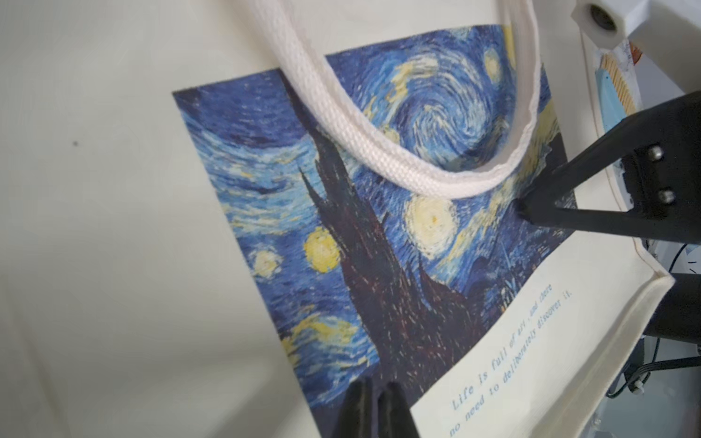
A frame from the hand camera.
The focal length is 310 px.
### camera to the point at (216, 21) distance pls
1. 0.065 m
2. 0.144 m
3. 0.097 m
3

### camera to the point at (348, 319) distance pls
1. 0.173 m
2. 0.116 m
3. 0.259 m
2

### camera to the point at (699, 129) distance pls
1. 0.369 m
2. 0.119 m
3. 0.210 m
2

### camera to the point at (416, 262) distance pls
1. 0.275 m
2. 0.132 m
2

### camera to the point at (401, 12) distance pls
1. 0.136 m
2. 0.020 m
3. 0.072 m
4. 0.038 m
1

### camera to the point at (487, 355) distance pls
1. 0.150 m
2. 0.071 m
1

